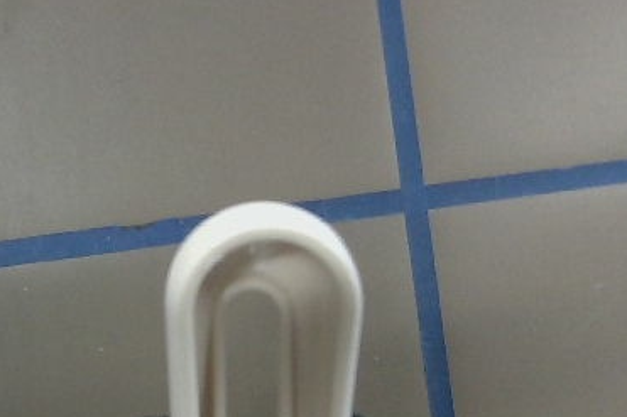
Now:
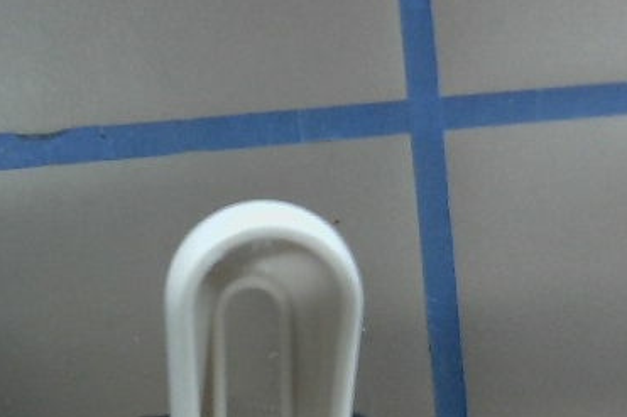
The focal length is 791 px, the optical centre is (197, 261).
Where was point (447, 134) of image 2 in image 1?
[430, 212]
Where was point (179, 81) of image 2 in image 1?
[236, 183]
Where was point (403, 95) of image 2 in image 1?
[397, 185]
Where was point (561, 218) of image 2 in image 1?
[518, 270]
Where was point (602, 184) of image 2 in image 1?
[547, 244]
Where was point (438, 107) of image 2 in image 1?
[423, 192]
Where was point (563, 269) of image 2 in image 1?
[521, 307]
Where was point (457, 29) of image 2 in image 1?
[435, 136]
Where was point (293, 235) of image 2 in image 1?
moved
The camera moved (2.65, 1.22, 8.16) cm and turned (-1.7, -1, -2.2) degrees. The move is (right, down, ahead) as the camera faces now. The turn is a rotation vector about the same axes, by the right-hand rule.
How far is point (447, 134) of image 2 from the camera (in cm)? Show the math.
Same point in image 1: (430, 212)
Lens distortion: small
With the camera's turn undone = (430, 212) rotated by (1.7, 1, 2.2) degrees = (448, 197)
Parallax in y = 197 − 134 = 63 px
Pixels from centre = 197 − 261 = -64 px
Depth = (focal length × move down − pixels from centre × move ahead) / parallax = (791 × 1.22 − (-64) × 8.16) / 63 = (965.02 − (-522.24)) / 63 = 1487.26 / 63 = 23.6 cm
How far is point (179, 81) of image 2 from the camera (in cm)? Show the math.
Same point in image 1: (236, 183)
Lens distortion: small
With the camera's turn undone = (236, 183) rotated by (1.7, 1, 2.2) degrees = (253, 161)
Parallax in y = 161 − 81 = 80 px
Pixels from centre = 161 − 261 = -100 px
Depth = (focal length × move down − pixels from centre × move ahead) / parallax = (791 × 1.22 − (-100) × 8.16) / 80 = (965.02 − (-816)) / 80 = 1781.02 / 80 = 22.3 cm
